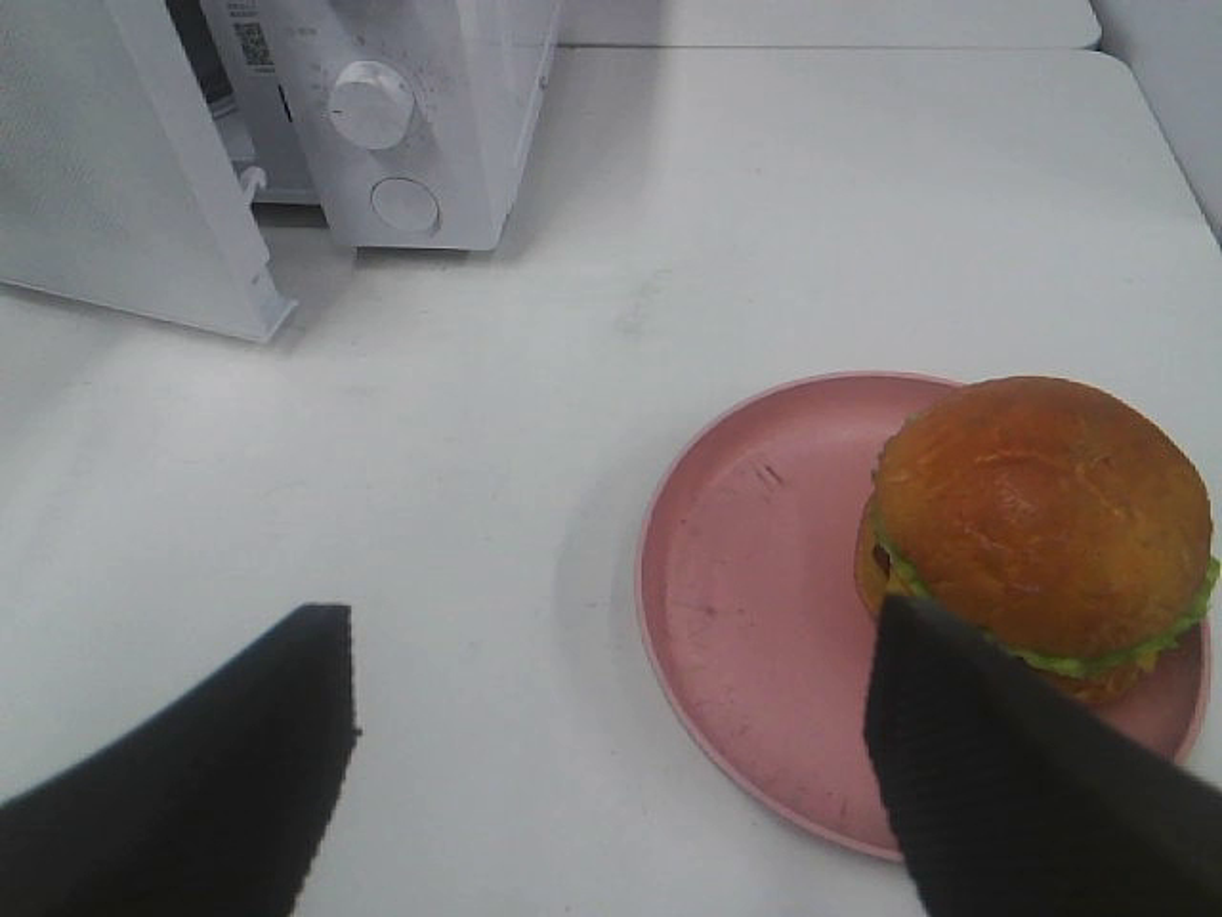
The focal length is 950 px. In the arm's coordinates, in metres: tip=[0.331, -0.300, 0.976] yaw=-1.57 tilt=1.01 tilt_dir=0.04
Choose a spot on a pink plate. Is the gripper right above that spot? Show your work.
Pink plate: at (764, 612)
Spot straight below the gripper: below the image
Error right in the image: about 0.055 m
Error up in the image: about 0.125 m
Image right, in the arm's axes = (cos(yaw), sin(yaw)) = (cos(-1.57), sin(-1.57)) = (0.001, -1.000)
Image up, in the arm's axes = (-sin(yaw), cos(yaw)) = (1.000, 0.001)
Move = error right * image right + error up * image up = 0.055 * (0.001, -1.000) + 0.125 * (1.000, 0.001) = (0.125, -0.055) m
Goal = tip + move = (0.331, -0.300) + (0.125, -0.055) = (0.456, -0.355) m
Length of the move = sqrt(0.125^2 + (-0.055)^2) = 0.137 m
Lined up (within 0.02 m)? 0.137 >= 0.02, so no
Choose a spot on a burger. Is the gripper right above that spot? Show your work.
Burger: at (1041, 528)
Spot straight below the gripper: below the image
Error right in the image: about 0.130 m
Error up in the image: about 0.106 m
Image right, in the arm's axes = (cos(yaw), sin(yaw)) = (cos(-1.57), sin(-1.57)) = (0.001, -1.000)
Image up, in the arm's axes = (-sin(yaw), cos(yaw)) = (1.000, 0.001)
Move = error right * image right + error up * image up = 0.130 * (0.001, -1.000) + 0.106 * (1.000, 0.001) = (0.106, -0.130) m
Goal = tip + move = (0.331, -0.300) + (0.106, -0.130) = (0.437, -0.430) m
Length of the move = sqrt(0.106^2 + (-0.130)^2) = 0.168 m
Lined up (within 0.02 m)? 0.168 >= 0.02, so no
